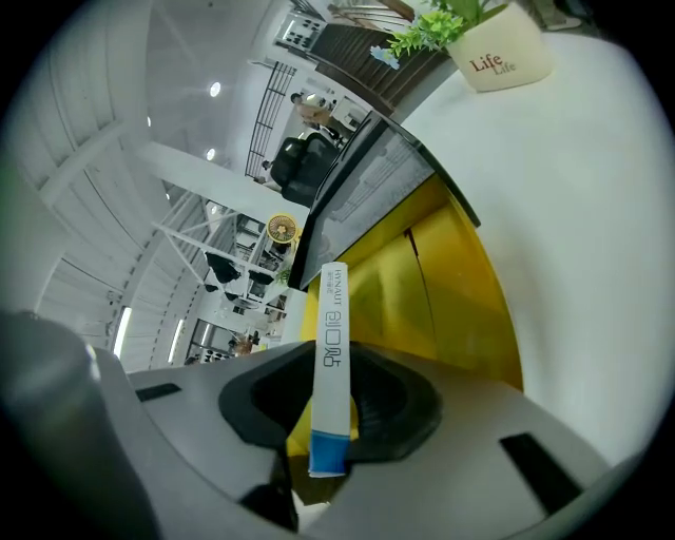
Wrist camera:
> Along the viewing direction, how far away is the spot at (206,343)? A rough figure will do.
It's roughly 457 centimetres from the lens.
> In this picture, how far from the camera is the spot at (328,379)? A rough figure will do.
Its depth is about 8 centimetres.
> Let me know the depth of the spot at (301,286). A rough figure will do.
Approximately 21 centimetres.
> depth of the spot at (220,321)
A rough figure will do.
The depth is 481 centimetres.
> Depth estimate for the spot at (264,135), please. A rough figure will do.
Around 520 centimetres.
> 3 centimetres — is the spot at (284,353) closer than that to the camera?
No
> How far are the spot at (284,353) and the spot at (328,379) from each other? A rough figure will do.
3 centimetres or so.
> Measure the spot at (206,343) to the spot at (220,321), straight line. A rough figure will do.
The distance is about 111 centimetres.
